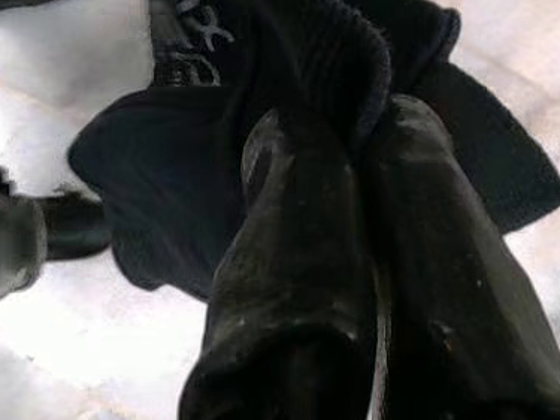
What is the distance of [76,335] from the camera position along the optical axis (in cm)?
66.9

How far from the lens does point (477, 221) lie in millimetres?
64

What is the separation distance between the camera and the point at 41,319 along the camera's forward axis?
66.8cm

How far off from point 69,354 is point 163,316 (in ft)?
0.344

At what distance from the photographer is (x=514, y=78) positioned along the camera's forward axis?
0.745 m

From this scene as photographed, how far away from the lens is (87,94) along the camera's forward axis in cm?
66.7

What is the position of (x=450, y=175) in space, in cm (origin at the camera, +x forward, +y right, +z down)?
(6.9, 2.0, -0.4)

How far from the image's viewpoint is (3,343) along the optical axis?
0.664m

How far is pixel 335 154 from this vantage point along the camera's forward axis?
0.071m

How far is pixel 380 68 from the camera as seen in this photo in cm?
7.9

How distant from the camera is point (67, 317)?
2.191ft

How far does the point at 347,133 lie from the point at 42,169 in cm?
64.1

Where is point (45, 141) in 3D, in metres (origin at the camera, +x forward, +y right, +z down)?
(0.661, -0.255, -0.075)

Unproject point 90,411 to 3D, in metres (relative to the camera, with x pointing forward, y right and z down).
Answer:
(0.672, -0.202, 0.213)
